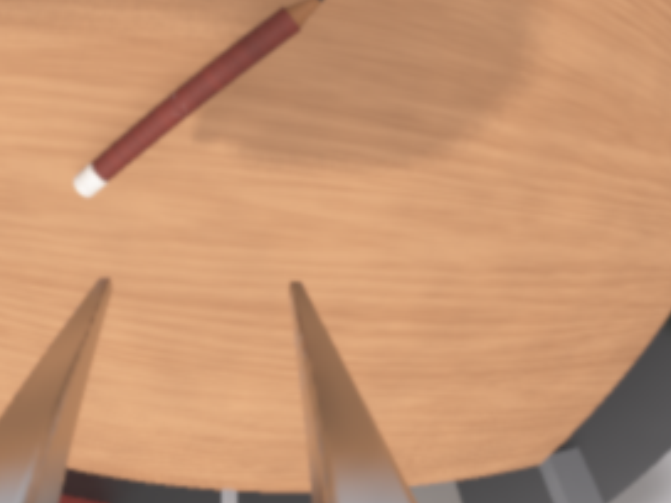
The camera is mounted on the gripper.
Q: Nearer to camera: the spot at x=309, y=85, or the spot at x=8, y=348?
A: The spot at x=309, y=85
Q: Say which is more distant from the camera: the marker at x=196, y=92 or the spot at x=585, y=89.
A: The spot at x=585, y=89
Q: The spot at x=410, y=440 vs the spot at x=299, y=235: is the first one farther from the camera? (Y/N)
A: Y
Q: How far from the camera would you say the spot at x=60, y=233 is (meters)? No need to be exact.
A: About 0.21 meters
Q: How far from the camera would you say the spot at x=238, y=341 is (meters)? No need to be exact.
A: About 0.28 meters
